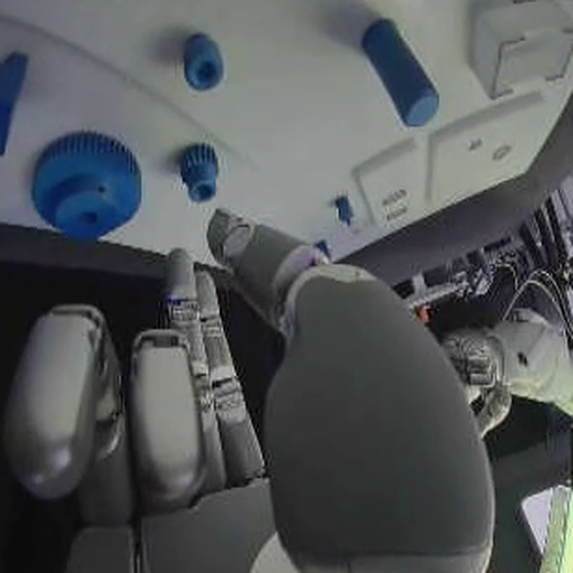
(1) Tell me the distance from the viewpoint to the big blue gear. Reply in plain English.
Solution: From the viewpoint of this photo, the big blue gear is 9.4 cm away.
